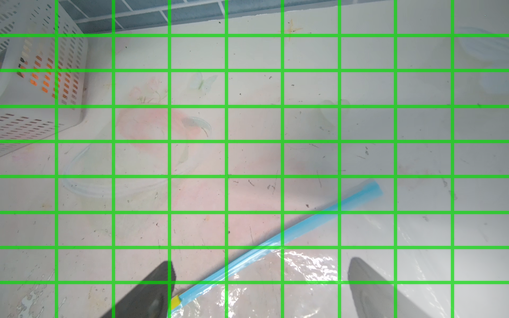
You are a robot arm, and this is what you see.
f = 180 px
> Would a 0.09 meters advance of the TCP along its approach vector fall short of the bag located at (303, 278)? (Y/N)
N
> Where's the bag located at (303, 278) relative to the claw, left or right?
right
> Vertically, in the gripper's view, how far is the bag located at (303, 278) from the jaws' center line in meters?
0.088 down
